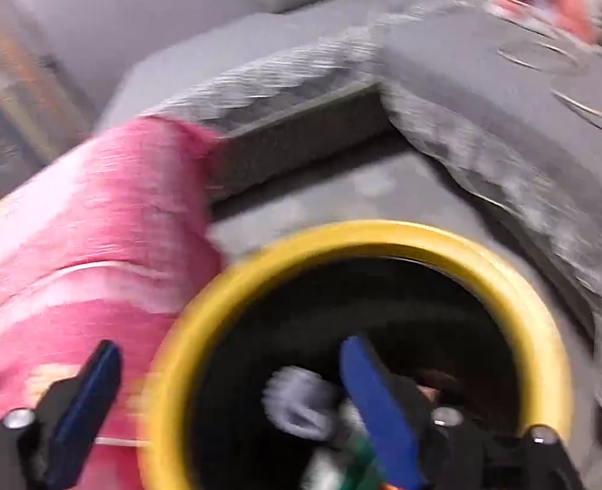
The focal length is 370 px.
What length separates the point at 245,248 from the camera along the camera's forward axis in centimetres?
115.1

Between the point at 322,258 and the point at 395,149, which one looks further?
the point at 395,149

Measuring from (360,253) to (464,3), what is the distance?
1172mm

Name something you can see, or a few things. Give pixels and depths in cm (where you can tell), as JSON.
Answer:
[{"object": "bin", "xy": [170, 382], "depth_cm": 24.9}, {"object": "foam net", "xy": [295, 403]}, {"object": "cloth", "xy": [111, 223], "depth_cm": 38.6}]

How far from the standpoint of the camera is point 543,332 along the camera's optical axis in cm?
19.9

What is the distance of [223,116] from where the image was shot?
1030mm

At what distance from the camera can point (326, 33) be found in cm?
105.5

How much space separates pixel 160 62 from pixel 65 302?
1.54 meters

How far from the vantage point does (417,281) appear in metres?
0.29

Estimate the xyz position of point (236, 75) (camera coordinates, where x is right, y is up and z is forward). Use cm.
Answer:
(-17.3, 49.6, 99.6)

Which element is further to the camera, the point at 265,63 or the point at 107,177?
the point at 265,63

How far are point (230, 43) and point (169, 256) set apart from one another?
1.21 metres

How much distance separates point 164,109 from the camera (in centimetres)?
99.0

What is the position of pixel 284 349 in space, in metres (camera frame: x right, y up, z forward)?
(-0.013, -0.093, 0.324)

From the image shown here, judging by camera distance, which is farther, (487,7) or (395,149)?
(395,149)

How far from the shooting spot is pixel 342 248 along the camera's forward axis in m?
0.30

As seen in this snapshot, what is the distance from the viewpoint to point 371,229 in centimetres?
29.9

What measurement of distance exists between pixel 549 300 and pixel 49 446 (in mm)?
927
